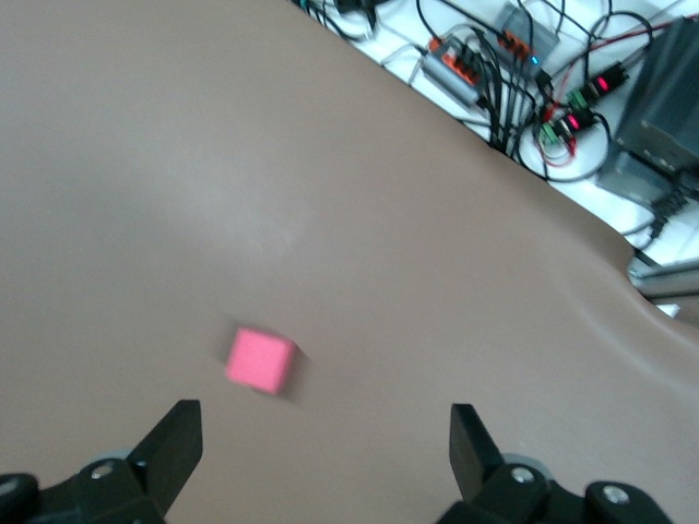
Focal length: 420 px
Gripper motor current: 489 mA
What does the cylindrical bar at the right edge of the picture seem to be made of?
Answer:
It seems to be made of shiny metal.
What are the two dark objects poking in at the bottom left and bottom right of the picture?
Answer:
They look like the black fingers of the robot's gripper.
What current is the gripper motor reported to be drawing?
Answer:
The gripper motor is reported to be drawing 489 mA.
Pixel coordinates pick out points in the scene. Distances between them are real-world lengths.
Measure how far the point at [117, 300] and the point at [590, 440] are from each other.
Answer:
Approximately 65.6cm
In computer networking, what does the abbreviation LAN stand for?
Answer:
LAN stands for local area network.
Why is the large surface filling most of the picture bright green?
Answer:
It isn't green; the large surface is a plain beige-brown.
